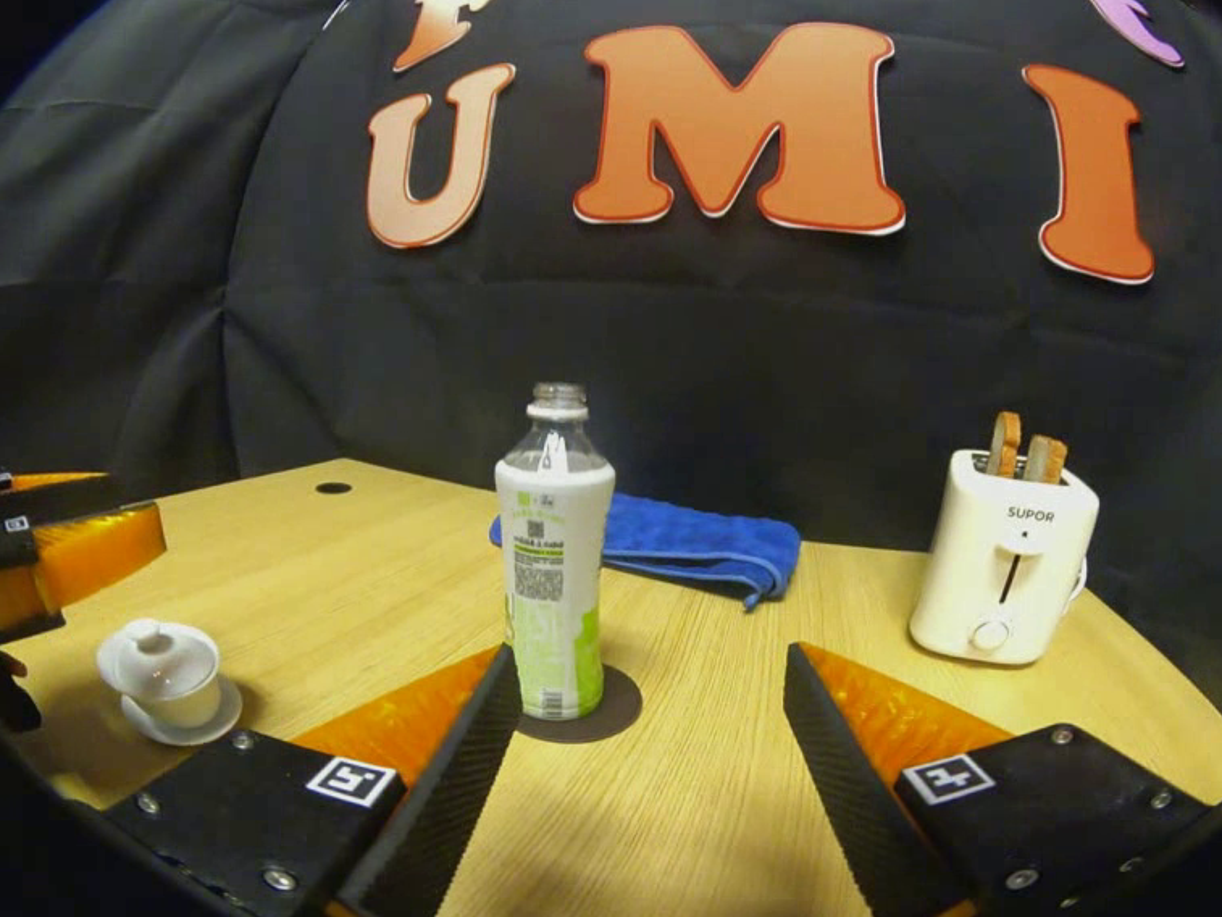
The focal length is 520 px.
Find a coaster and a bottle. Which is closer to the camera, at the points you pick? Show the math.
Coaster: at (604, 719), depth ≈ 27.6 cm
Bottle: at (554, 565), depth ≈ 24.5 cm
Depths: 24.5 < 27.6
Closer to the camera: bottle
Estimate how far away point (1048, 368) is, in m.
0.410
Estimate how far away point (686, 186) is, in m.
0.510
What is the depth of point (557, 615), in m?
0.255
